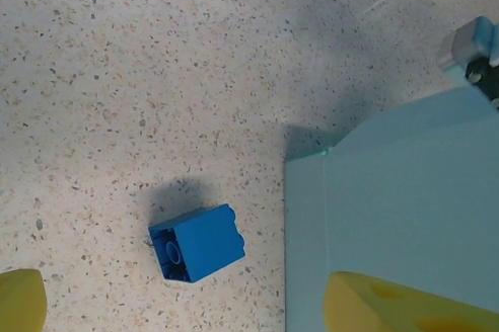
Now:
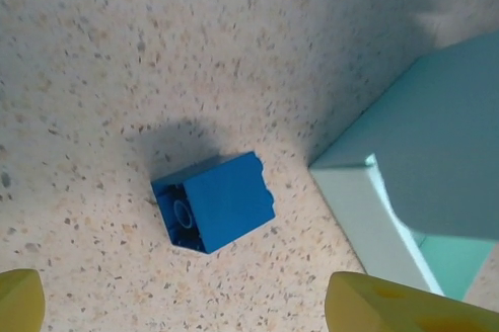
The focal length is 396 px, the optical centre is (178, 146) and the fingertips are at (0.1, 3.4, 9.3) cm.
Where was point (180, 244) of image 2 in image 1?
[170, 277]
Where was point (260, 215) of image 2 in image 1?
[233, 253]
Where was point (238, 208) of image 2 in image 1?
[216, 247]
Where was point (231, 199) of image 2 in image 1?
[210, 241]
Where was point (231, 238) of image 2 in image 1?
[210, 271]
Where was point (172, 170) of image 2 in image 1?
[165, 219]
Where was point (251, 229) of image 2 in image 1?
[225, 264]
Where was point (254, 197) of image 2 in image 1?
[228, 240]
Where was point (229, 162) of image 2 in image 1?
[209, 211]
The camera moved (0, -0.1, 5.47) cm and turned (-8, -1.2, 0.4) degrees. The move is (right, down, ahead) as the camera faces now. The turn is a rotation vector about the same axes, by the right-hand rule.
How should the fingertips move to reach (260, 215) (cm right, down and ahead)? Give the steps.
Same point in image 1: (233, 253)
Lens distortion: small
With the camera's turn undone = (233, 253) rotated by (8, 1.2, -0.4) degrees = (240, 195)
Parallax in x = 240 - 260 = -20 px
Pixels from centre = 240 - 178 = 62 px
Depth = (focal length * move right - pixels from centre * move ahead) / parallax = (396 * 0 - 62 * 5.47) / (-20) = (0 - 339.14) / (-20) = -339.14 / (-20) = 17.0 cm
Right of the camera = (x - centre x) * depth / focal length = (260 - 178) * 17.0 / 396 = 3.5 cm
Down from the camera = (y - centre y) * depth / focal length = (215 - 146) * 17.0 / 396 = 3.0 cm
Offset = (right, down, depth) - fingertips = (3.5, 3.0, 17.0) - (0.1, 3.4, 9.3) = (3.4, -0.4, 7.7) cm
Would closing now pinch that exact spot? no
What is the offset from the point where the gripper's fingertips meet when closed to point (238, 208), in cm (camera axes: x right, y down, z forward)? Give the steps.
Same point in image 1: (216, 247)
Lens distortion: small
With the camera's turn undone = (216, 247) rotated by (8, 1.2, -0.4) degrees = (224, 190)
Parallax in y = 190 - 208 = -18 px
Pixels from centre = 190 - 146 = 44 px
Depth = (focal length * move down - pixels from centre * move ahead) / parallax = (396 * (-0.1) - 44 * 5.47) / (-18) = (-39.6 - 240.68) / (-18) = -280.28 / (-18) = 15.6 cm
Right of the camera = (x - centre x) * depth / focal length = (238 - 178) * 15.6 / 396 = 2.4 cm
Down from the camera = (y - centre y) * depth / focal length = (208 - 146) * 15.6 / 396 = 2.4 cm
Offset = (right, down, depth) - fingertips = (2.4, 2.4, 15.6) - (0.1, 3.4, 9.3) = (2.3, -1.0, 6.3) cm
Would closing now pinch that exact spot? no
